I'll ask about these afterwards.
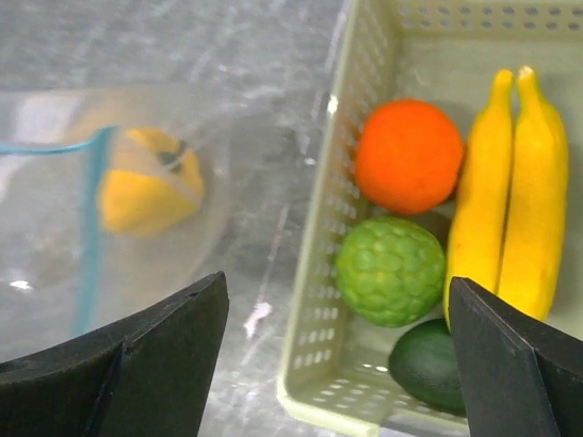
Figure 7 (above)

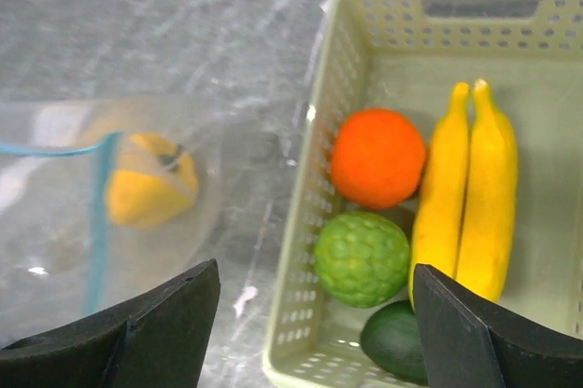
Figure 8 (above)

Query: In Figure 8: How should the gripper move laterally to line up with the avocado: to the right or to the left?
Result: right
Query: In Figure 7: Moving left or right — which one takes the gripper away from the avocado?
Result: left
